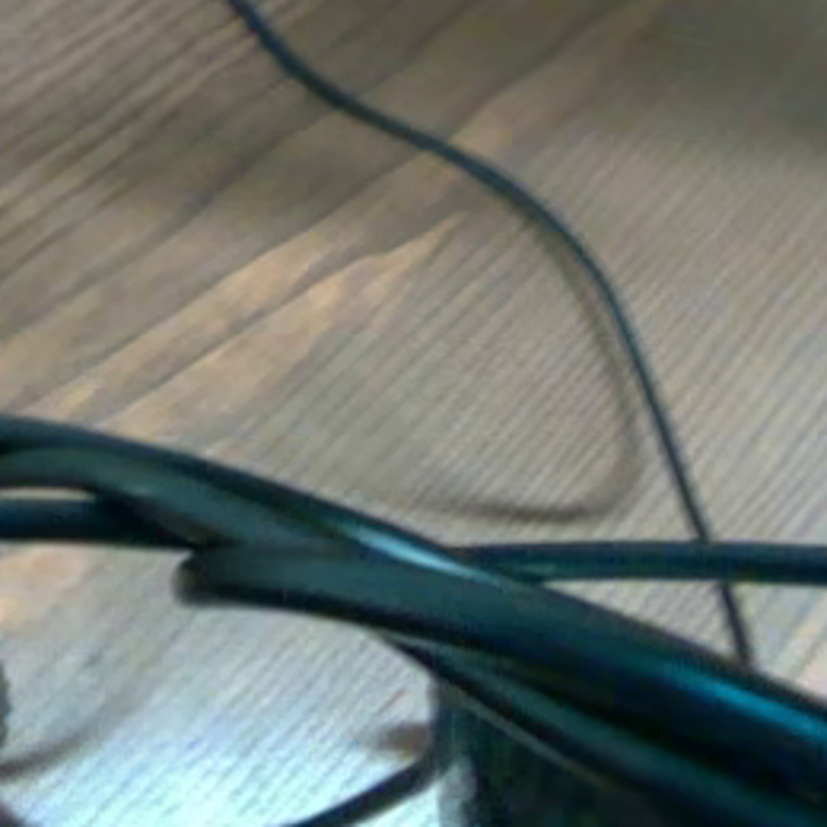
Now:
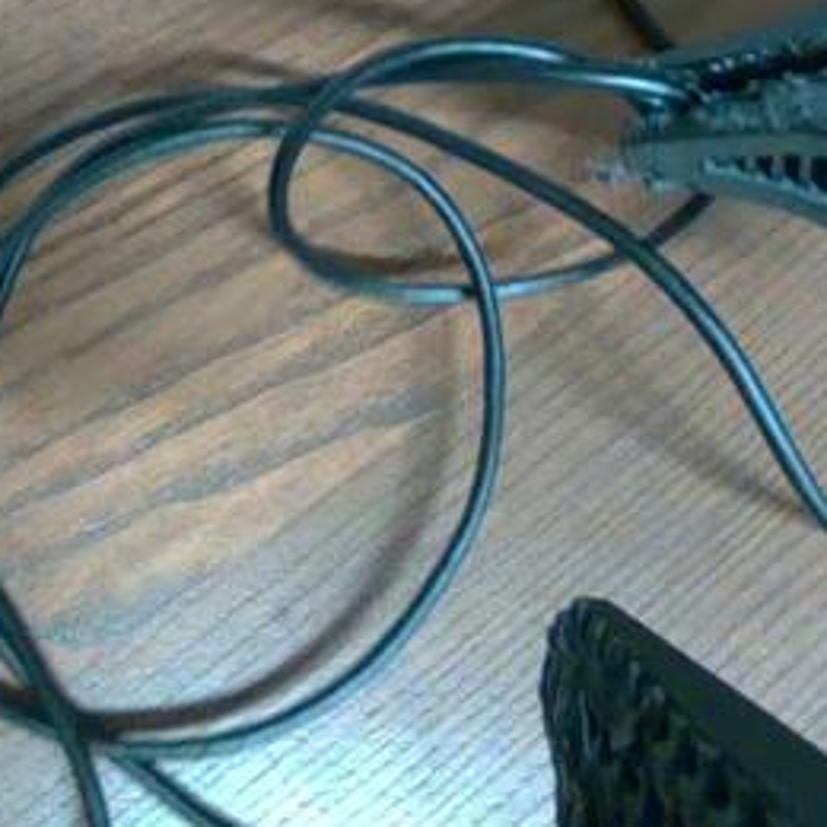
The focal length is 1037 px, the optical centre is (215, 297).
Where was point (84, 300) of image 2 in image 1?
out of view
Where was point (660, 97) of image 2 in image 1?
moved
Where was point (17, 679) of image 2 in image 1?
out of view
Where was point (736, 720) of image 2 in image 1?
on the gripper
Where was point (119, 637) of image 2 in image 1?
out of view
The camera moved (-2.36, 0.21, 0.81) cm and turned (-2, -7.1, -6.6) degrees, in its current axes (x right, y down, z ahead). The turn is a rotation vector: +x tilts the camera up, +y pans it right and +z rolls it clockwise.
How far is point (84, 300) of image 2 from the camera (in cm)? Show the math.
Same point in image 1: out of view, so can't triangulate
Estimated depth ≈ 25.3 cm
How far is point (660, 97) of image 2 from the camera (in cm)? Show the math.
Same point in image 1: it moved, so can't triangulate
Estimated depth ≈ 20.3 cm
